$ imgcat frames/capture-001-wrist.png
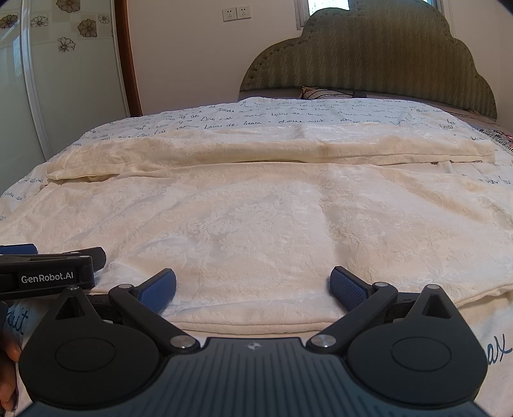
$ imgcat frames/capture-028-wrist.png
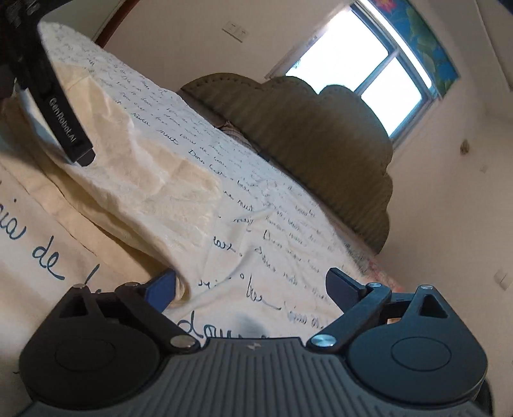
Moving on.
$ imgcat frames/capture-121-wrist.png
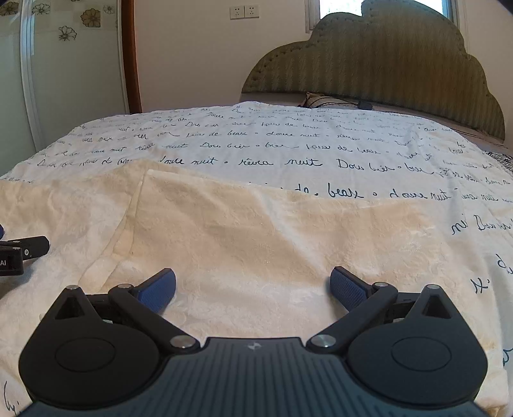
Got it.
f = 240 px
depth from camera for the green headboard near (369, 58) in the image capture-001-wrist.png 111.8 cm
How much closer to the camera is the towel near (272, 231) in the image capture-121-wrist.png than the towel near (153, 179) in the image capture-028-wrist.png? 6.3 cm
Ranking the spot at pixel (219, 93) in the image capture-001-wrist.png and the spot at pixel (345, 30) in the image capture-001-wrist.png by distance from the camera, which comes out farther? the spot at pixel (219, 93) in the image capture-001-wrist.png
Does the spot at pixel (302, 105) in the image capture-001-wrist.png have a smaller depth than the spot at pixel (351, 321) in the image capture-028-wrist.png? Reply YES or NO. NO
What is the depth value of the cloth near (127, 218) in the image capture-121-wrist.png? 17.3 cm
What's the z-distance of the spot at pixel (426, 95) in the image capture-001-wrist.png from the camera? 118.1 cm
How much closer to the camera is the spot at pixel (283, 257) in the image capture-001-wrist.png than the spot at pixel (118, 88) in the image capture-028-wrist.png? 22.9 cm
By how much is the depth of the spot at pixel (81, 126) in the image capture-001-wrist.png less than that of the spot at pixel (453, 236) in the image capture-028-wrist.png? 49.1 cm
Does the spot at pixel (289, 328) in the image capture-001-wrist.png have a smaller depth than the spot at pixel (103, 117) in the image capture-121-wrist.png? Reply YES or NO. YES
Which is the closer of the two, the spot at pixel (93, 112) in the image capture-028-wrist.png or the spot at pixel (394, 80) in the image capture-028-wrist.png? the spot at pixel (93, 112) in the image capture-028-wrist.png
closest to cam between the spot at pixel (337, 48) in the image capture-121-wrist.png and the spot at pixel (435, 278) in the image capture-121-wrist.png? the spot at pixel (435, 278) in the image capture-121-wrist.png
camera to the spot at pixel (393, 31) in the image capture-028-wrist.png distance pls 125.2 cm
